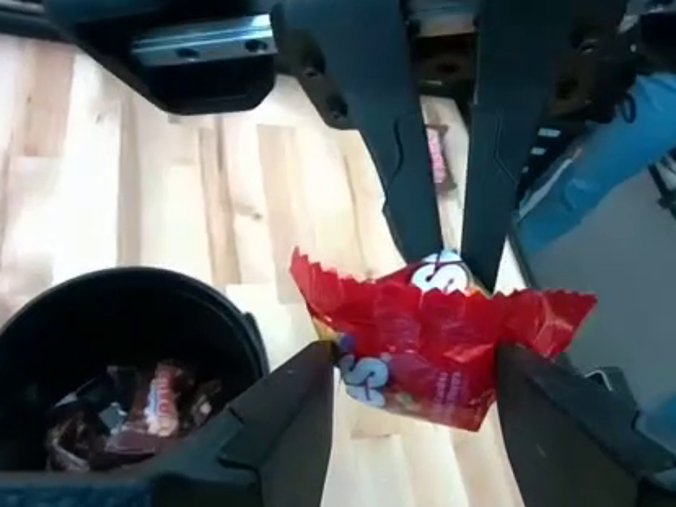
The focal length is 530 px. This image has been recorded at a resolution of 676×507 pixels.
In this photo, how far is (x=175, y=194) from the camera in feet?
1.624

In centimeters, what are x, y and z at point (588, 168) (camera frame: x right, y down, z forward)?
(48.8, -16.5, 100.2)

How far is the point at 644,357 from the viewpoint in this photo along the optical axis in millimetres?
1751

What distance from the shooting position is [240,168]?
21.04 inches

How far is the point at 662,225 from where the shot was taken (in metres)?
2.194

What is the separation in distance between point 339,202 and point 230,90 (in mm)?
381

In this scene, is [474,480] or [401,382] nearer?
[401,382]

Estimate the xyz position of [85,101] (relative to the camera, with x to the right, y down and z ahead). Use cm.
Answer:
(-24.0, -14.4, 52.1)

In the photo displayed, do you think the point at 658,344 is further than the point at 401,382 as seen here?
Yes

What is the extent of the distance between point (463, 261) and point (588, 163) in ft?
3.279

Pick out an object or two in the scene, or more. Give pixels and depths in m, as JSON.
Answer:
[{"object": "black plastic cup", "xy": [109, 374], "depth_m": 0.375}]

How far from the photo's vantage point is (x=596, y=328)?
5.763 ft

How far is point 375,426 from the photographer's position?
1.410 feet

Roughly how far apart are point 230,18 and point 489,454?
417mm

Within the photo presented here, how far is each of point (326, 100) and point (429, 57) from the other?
0.102 ft

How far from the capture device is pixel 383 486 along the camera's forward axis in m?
0.405

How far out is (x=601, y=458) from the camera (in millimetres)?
63

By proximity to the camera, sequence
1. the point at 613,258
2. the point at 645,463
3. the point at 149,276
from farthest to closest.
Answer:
the point at 613,258
the point at 149,276
the point at 645,463
